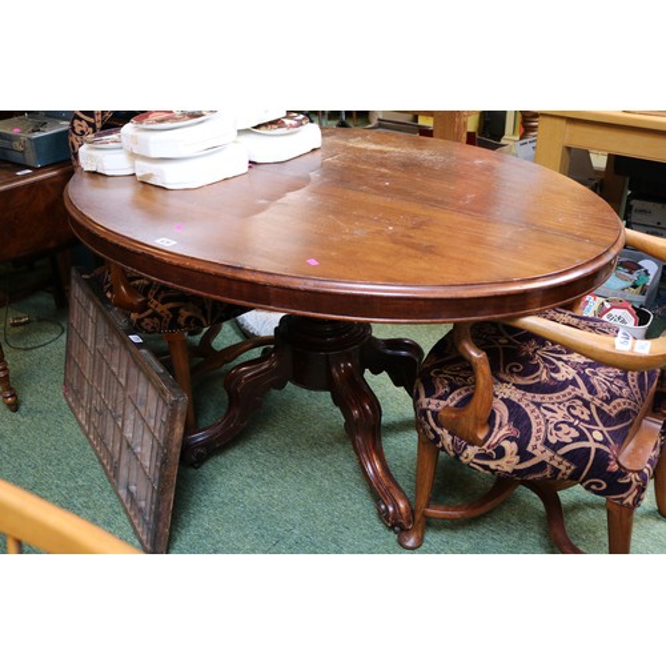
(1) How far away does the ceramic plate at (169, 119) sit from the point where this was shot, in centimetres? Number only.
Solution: 271.0
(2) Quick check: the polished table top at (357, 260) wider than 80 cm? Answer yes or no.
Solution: yes
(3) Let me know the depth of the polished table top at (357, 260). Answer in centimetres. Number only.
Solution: 234.4
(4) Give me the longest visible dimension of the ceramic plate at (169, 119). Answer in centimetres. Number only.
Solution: 20.8
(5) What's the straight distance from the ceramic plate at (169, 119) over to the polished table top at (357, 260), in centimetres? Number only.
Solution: 68.2
